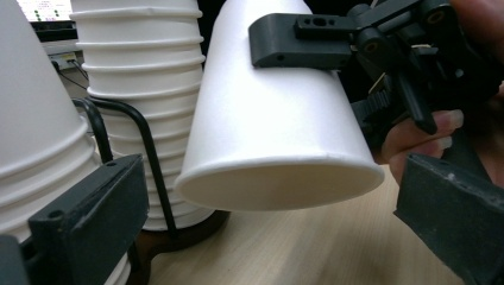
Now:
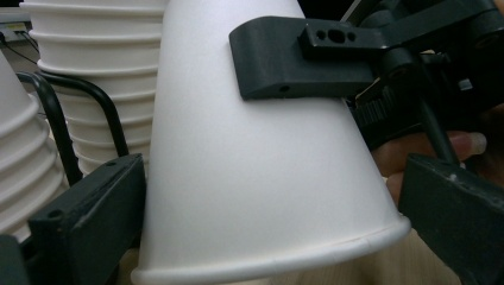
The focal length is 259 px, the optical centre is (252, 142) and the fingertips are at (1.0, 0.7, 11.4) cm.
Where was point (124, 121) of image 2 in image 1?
[156, 137]
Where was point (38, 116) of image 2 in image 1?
[87, 135]
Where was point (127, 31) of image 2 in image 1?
[159, 60]
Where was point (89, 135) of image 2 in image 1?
[127, 150]
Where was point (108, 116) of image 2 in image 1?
[142, 133]
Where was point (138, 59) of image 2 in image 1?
[168, 83]
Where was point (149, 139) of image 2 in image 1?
[182, 149]
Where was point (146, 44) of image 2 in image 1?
[174, 70]
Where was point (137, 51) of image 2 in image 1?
[167, 76]
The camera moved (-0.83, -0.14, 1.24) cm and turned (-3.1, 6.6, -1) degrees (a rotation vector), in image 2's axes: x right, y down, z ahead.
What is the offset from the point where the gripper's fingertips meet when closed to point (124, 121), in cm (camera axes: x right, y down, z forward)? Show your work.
In image 1: (156, 137)
Lens distortion: small
With the camera's turn undone = (156, 137) rotated by (3.1, -6.6, 1) degrees = (120, 120)
Disparity in x = 120 - 124 = -4 px, too small to triangulate
Estimated depth ≈ 15.2 cm
Right of the camera = (x - centre x) * depth / focal length = (124 - 252) * 15.2 / 259 = -7.5 cm
Down from the camera = (y - centre y) * depth / focal length = (121 - 142) * 15.2 / 259 = -1.2 cm
Offset = (right, down, depth) - fingertips = (-7.5, -1.2, 15.2) - (1.0, 0.7, 11.4) = (-8.5, -1.9, 3.8) cm
If I closed now, would that point be between the fingertips? no
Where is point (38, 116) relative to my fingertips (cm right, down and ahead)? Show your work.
In image 1: (87, 135)
Lens distortion: small
With the camera's turn undone = (87, 135) rotated by (3.1, -6.6, 1) degrees = (41, 116)
Disparity in x = 41 - 38 = 3 px, too small to triangulate
Estimated depth ≈ 12.1 cm
Right of the camera = (x - centre x) * depth / focal length = (38 - 252) * 12.1 / 259 = -10.0 cm
Down from the camera = (y - centre y) * depth / focal length = (116 - 142) * 12.1 / 259 = -1.2 cm
Offset = (right, down, depth) - fingertips = (-10.0, -1.2, 12.1) - (1.0, 0.7, 11.4) = (-11.0, -1.9, 0.7) cm
If I closed now, would that point be between the fingertips? no
